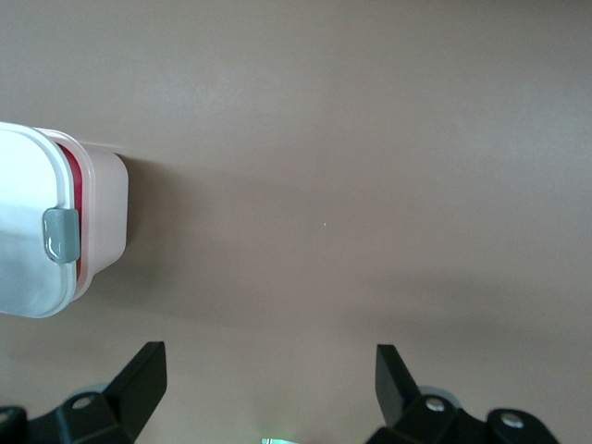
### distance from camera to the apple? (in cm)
The camera can't see the apple from here.

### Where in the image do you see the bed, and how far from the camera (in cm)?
This photo doesn't show any bed.

